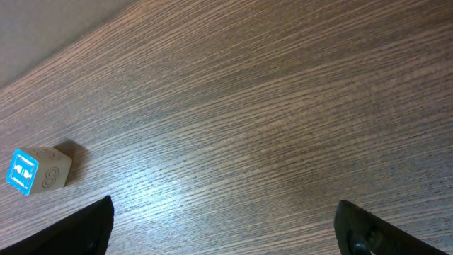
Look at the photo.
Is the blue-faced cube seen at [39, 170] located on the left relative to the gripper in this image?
yes
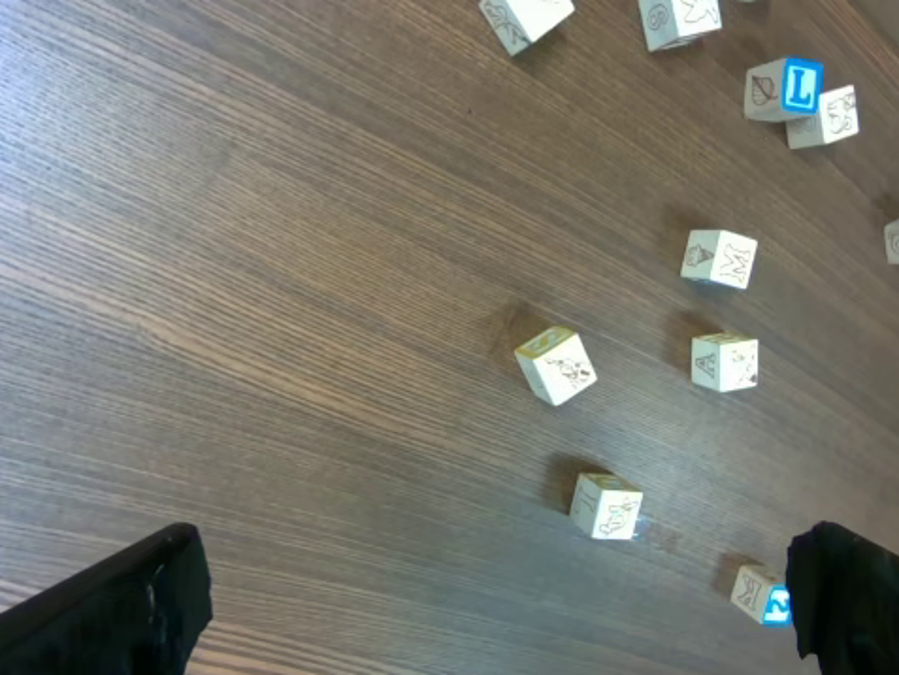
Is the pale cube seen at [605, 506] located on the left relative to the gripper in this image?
no
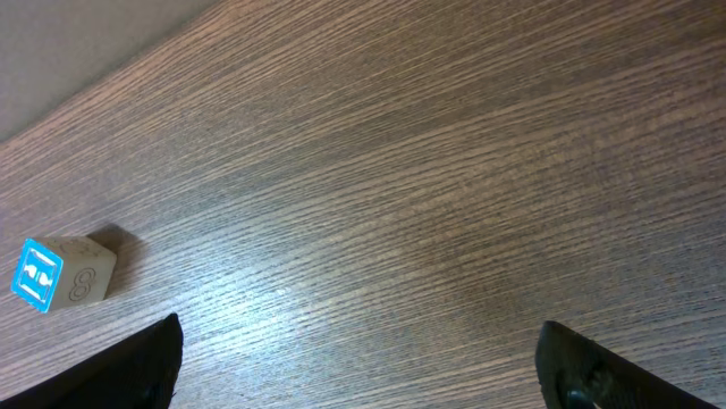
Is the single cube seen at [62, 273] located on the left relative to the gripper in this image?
yes
